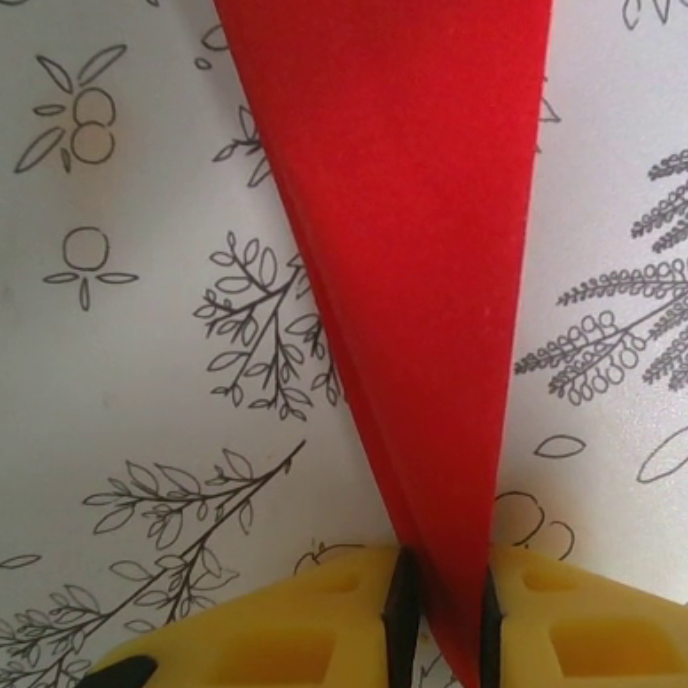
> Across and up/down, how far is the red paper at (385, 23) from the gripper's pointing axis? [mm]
left 7 and up 69
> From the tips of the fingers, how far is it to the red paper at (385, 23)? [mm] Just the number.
70
